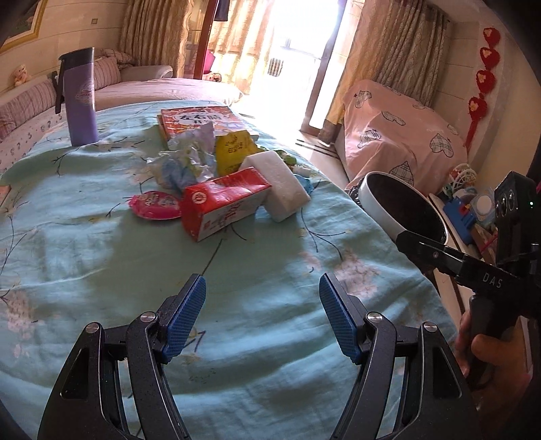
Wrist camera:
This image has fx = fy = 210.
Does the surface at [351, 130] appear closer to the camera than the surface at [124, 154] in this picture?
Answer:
No
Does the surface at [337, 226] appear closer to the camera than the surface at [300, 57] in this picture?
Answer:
Yes
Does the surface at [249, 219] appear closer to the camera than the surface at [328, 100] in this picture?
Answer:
Yes
